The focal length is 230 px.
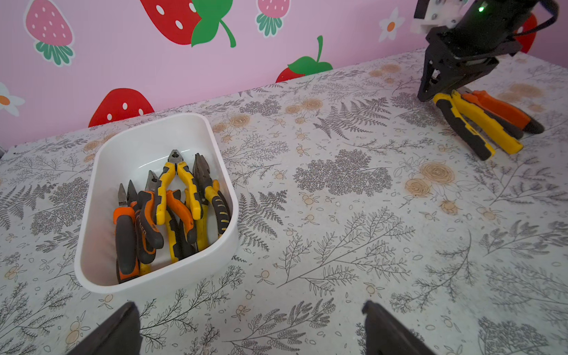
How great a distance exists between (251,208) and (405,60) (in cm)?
48.1

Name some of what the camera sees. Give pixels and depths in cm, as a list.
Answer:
- storage box (153, 286): 19.7 cm
- yellow-handled pliers (483, 126): 37.0 cm
- orange-handled pliers (502, 109): 38.8 cm

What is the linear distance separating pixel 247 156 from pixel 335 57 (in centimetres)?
34.4

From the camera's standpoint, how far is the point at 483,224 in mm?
279

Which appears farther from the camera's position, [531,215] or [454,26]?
[454,26]

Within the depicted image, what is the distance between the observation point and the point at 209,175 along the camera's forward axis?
308 millimetres

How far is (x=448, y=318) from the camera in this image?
22.0cm

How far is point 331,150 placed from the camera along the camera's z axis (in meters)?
0.37

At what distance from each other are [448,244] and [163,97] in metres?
0.53

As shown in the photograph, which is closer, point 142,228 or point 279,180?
point 142,228

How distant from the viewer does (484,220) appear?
28.2 cm

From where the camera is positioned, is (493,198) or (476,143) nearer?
(493,198)

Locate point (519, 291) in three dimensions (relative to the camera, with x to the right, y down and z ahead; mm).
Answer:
(210, 97, 234)

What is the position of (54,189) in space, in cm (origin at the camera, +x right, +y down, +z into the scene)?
(-38.4, 1.9, 34.3)

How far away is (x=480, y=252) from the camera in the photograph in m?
0.26

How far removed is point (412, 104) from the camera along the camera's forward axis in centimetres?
43.2

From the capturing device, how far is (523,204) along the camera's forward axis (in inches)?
11.54

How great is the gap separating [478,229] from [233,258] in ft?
0.89
